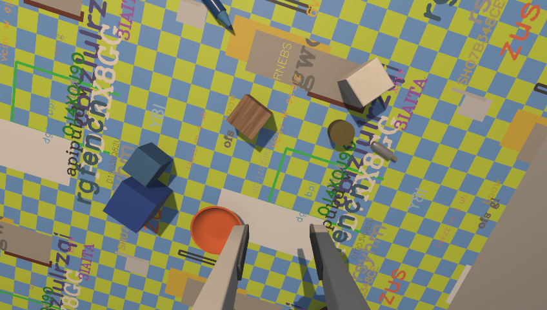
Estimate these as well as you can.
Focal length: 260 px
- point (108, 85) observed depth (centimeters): 36.3
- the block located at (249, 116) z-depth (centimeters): 32.4
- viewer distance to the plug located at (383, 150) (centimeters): 35.5
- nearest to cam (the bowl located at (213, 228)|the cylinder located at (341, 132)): cylinder
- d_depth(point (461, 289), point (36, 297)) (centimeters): 82.3
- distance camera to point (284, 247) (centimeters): 40.9
